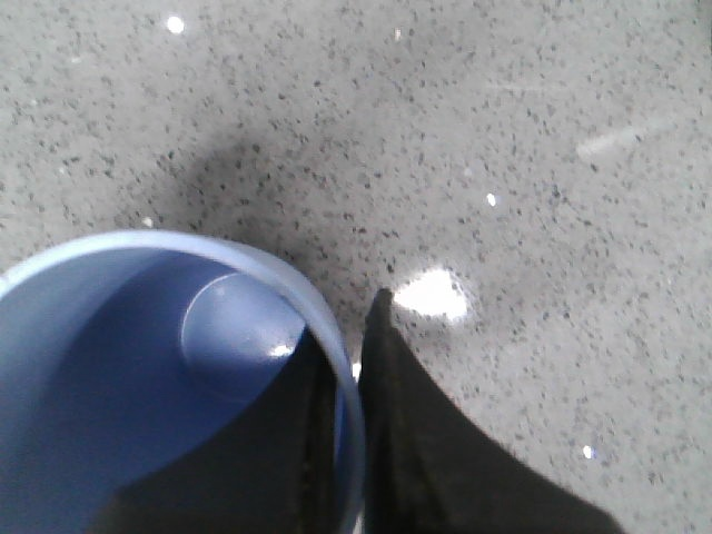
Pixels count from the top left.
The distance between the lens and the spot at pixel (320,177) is 200 millimetres.
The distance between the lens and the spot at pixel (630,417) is 208 millimetres.
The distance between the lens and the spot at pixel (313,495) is 67 millimetres.
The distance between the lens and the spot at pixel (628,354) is 207 millimetres.
